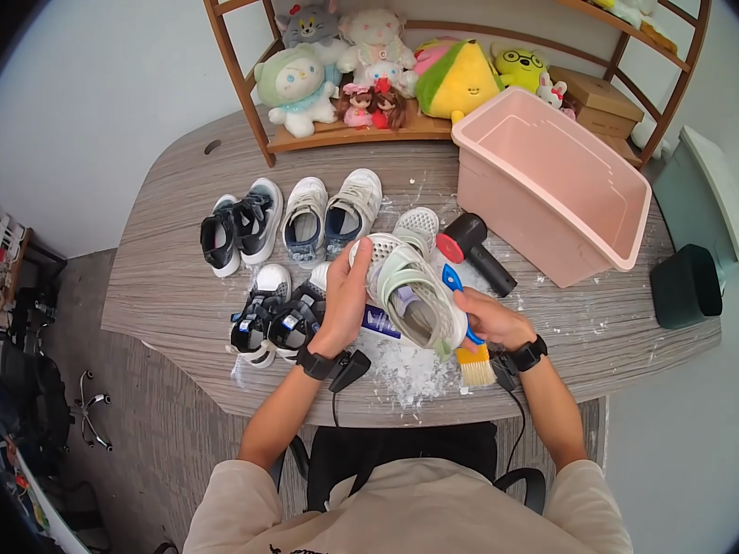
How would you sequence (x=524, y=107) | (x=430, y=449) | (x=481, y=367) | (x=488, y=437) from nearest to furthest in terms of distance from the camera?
(x=481, y=367) → (x=524, y=107) → (x=430, y=449) → (x=488, y=437)

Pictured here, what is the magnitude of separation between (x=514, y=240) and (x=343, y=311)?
1.064ft

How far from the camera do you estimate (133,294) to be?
1.750ft

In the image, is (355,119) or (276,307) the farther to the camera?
(355,119)

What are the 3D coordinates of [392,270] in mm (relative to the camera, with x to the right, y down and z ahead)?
(26, -7, 324)

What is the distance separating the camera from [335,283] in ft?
1.165

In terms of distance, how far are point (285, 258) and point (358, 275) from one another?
0.744 ft

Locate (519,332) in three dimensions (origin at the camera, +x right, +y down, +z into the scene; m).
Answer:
(0.197, 0.074, 0.334)

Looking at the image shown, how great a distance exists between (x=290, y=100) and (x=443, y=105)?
0.314 meters

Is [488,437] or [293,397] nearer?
[293,397]

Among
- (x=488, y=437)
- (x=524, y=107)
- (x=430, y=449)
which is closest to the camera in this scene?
(x=524, y=107)

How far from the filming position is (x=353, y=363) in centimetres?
36.5

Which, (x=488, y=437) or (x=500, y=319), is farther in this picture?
(x=488, y=437)

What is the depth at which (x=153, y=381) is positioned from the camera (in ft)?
4.011

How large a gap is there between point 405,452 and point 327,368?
29.4 cm

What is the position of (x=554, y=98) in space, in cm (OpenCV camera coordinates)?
(39.9, -39.9, 43.4)

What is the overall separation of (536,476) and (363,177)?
29.67 inches

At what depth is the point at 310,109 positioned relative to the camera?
0.526 m

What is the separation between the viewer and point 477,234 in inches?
17.03

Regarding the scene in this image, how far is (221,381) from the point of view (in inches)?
17.43

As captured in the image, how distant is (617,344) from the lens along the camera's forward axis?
0.379m

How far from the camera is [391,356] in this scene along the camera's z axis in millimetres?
431

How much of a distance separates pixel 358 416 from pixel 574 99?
81.9cm
